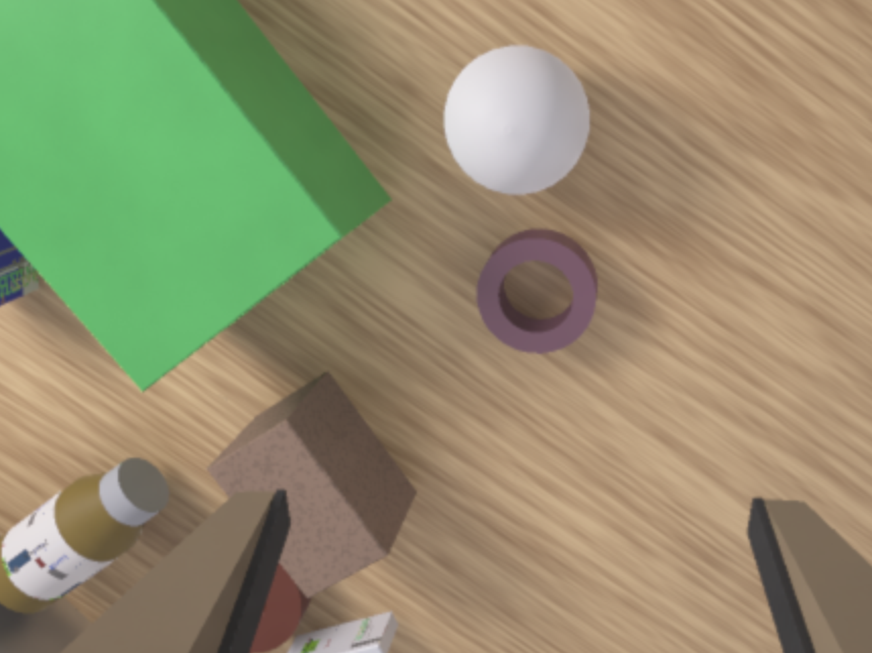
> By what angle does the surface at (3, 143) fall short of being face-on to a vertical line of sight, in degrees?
0
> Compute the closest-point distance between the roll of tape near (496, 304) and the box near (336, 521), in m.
0.083
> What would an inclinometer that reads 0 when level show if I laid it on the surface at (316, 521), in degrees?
0
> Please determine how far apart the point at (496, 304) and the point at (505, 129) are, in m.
0.087
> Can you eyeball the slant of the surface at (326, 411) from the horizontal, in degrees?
90
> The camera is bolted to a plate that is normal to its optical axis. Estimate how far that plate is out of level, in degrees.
22
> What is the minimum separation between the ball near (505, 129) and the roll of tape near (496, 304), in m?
0.022
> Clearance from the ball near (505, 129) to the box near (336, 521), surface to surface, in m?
0.123
